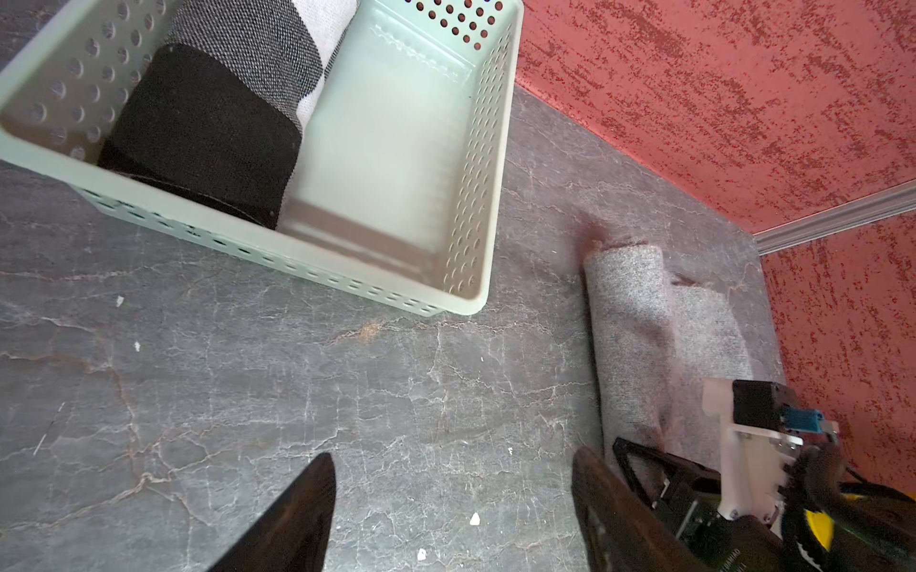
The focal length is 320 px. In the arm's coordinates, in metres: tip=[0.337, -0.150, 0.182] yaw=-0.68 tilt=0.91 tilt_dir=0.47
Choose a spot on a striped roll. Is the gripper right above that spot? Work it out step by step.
Striped roll: at (222, 98)
Going straight down, the gripper lands at: (349, 427)
Gap right in the image ≈ -0.104 m
Gap up in the image ≈ 0.178 m
Image right, in the arm's axes = (cos(yaw), sin(yaw)) = (cos(-0.68), sin(-0.68)) = (0.778, -0.629)
Image up, in the arm's axes = (-sin(yaw), cos(yaw)) = (0.629, 0.778)
Move = gap right × image right + gap up × image up = -0.104 × (0.778, -0.629) + 0.178 × (0.629, 0.778) = (0.031, 0.204) m
Goal = tip + move = (0.337, -0.150) + (0.031, 0.204) = (0.368, 0.054) m
Length of the move = √(0.031² + 0.204²) = 0.206 m
Lined up (within 0.02 m)? 0.206 ≥ 0.02, so no
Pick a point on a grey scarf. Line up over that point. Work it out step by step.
Grey scarf: at (629, 336)
Going straight down, the gripper lands at: (349, 427)
Gap right in the image ≈ 0.273 m
Gap up in the image ≈ 0.076 m
Image right, in the arm's axes = (cos(yaw), sin(yaw)) = (cos(-0.68), sin(-0.68)) = (0.778, -0.629)
Image up, in the arm's axes = (-sin(yaw), cos(yaw)) = (0.629, 0.778)
Move = gap right × image right + gap up × image up = 0.273 × (0.778, -0.629) + 0.076 × (0.629, 0.778) = (0.260, -0.113) m
Goal = tip + move = (0.337, -0.150) + (0.260, -0.113) = (0.597, -0.263) m
Length of the move = √(0.260² + (-0.113)²) = 0.283 m
Lined up before the move (within 0.02 m)? 0.283 ≥ 0.02, so no
